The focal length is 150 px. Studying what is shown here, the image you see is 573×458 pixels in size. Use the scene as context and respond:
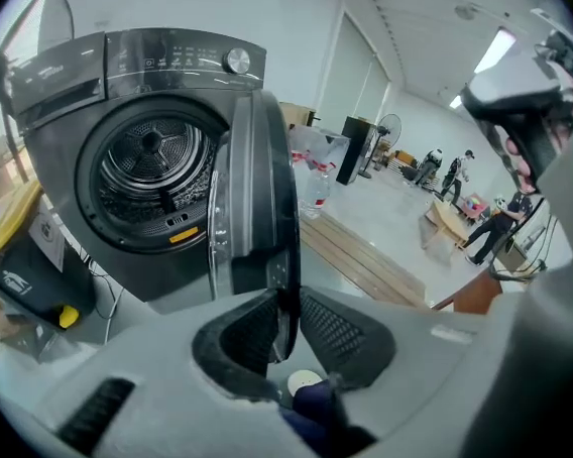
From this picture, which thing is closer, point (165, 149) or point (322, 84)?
point (165, 149)

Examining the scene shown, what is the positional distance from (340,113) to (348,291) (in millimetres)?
2764

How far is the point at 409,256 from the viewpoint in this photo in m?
1.43

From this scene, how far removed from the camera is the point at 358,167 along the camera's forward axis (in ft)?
7.57

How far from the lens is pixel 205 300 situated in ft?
1.98

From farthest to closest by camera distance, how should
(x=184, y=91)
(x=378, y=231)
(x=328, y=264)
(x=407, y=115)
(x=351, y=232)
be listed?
(x=407, y=115), (x=378, y=231), (x=351, y=232), (x=328, y=264), (x=184, y=91)

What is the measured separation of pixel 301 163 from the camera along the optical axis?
90.8 cm

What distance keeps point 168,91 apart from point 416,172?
533.6 cm

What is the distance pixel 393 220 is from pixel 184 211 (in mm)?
2363

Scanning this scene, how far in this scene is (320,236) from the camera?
45.61 inches

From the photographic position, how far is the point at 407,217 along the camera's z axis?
6.780ft

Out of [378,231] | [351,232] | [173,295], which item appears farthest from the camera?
[378,231]

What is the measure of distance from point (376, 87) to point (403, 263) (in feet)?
12.94

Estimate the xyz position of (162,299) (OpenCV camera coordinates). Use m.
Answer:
(-0.545, 0.325, 0.543)

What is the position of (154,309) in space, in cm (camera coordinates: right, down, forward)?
(-56.2, 36.0, 50.0)

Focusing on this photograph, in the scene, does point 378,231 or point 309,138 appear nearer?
point 309,138

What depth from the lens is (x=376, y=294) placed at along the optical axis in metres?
0.87

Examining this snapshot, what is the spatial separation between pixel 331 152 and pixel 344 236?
0.80 m

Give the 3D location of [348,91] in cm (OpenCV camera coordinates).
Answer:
(107.6, -231.8, 189.2)

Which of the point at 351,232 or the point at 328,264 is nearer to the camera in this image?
the point at 328,264

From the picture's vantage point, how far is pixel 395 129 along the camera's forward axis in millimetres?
2299

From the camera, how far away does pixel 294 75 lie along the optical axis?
1015 mm

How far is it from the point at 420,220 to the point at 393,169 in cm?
282.0
